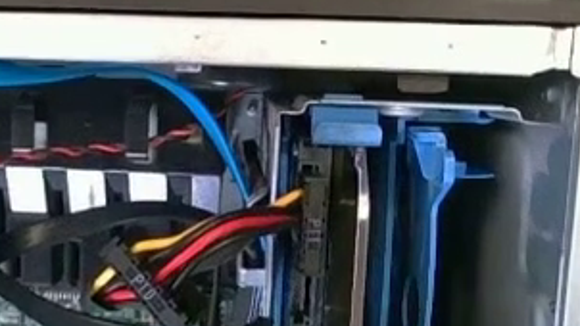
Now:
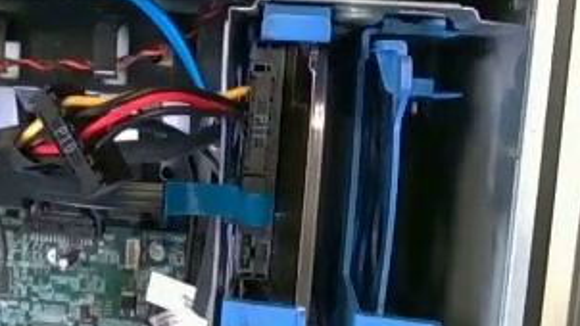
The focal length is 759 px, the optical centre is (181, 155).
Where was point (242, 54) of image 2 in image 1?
[288, 151]
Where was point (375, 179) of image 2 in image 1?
[407, 254]
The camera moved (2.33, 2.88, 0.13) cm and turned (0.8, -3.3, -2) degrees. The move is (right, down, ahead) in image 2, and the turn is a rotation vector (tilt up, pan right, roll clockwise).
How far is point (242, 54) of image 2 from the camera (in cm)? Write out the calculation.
Same point in image 1: (288, 151)
Lens distortion: small
With the camera's turn undone = (288, 151) rotated by (-0.8, 3.3, 2) degrees = (333, 166)
Shift in y = 166 - 54 = 112 px
Pixels from centre = 166 - 155 = 11 px
Depth = (focal length × move down - pixels from centre × move ahead) / shift = (759 × 2.88 - 11 × 0.13) / 112 = (2185.92 - 1.43) / 112 = 2184.49 / 112 = 19.5 cm
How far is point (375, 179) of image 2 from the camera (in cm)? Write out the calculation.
Same point in image 1: (407, 254)
Lens distortion: small
With the camera's turn undone = (407, 254) rotated by (-0.8, 3.3, 2) degrees = (452, 276)
Shift in y = 276 - 179 = 97 px
Pixels from centre = 276 - 155 = 121 px
Depth = (focal length × move down - pixels from centre × move ahead) / shift = (759 × 2.88 - 121 × 0.13) / 97 = (2185.92 - 15.73) / 97 = 2170.19 / 97 = 22.4 cm
